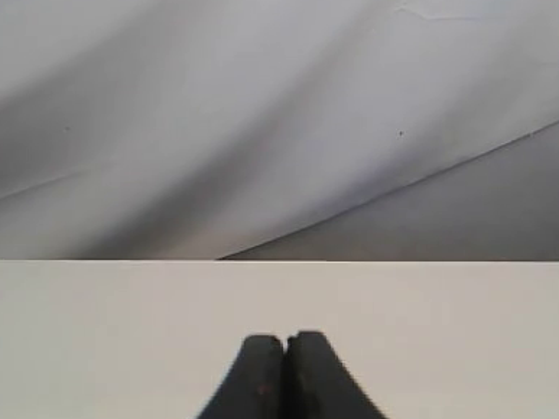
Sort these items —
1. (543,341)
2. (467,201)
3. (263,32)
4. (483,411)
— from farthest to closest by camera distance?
1. (467,201)
2. (263,32)
3. (543,341)
4. (483,411)

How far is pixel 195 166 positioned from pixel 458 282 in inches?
16.07

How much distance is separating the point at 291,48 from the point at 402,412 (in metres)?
0.540

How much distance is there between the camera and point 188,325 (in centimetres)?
59.2

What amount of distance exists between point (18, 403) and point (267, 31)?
56.1 centimetres

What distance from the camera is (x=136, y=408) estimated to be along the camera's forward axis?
48.8 centimetres

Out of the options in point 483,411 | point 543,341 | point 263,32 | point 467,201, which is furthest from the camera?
point 467,201

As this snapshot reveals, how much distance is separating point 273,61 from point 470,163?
11.73 inches

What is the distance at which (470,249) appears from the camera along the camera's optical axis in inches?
39.77

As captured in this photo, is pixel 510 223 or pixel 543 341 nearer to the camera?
pixel 543 341

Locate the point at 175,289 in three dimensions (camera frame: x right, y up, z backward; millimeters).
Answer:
(-96, -74, -653)

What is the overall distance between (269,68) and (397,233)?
0.291 m

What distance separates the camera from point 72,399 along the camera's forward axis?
1.634ft

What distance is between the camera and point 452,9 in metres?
0.894

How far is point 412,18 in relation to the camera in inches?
35.25

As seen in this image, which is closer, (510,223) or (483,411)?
(483,411)

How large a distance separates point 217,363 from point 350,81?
0.489m

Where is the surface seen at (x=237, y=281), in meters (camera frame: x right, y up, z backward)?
(-0.040, -0.068, -0.670)

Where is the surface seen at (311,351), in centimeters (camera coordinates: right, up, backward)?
(0.5, -2.2, -10.8)

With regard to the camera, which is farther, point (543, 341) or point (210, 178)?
point (210, 178)

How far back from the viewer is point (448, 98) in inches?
36.50

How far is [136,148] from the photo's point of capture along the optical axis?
92.9 cm

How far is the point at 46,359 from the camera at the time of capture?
1.787 feet
